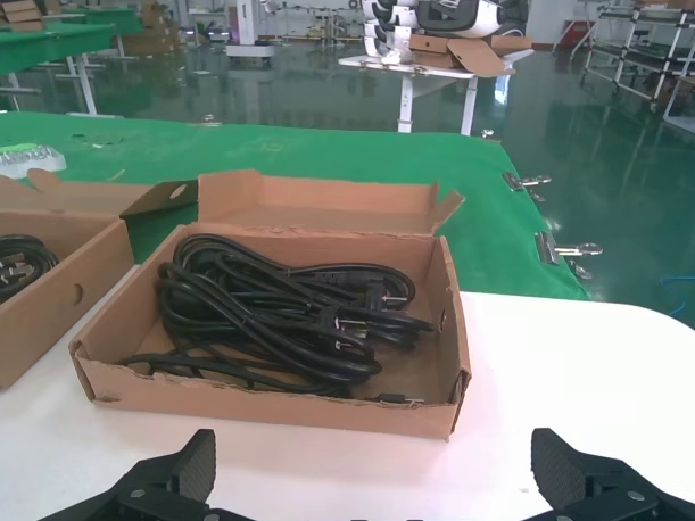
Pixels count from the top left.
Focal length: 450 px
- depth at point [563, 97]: 4.132 metres
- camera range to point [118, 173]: 0.681 metres
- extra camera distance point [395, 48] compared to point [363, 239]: 1.226 metres
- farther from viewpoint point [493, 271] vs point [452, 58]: point [452, 58]
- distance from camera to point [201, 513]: 0.092 metres
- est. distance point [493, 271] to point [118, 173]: 0.567 metres
